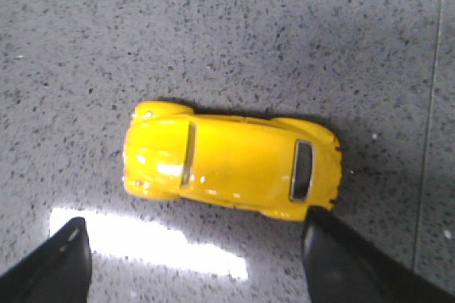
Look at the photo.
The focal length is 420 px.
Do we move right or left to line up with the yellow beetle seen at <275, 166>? right
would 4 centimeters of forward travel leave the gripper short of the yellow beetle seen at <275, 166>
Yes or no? yes
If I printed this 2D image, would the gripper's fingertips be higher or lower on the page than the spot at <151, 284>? higher
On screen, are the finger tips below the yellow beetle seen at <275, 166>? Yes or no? yes
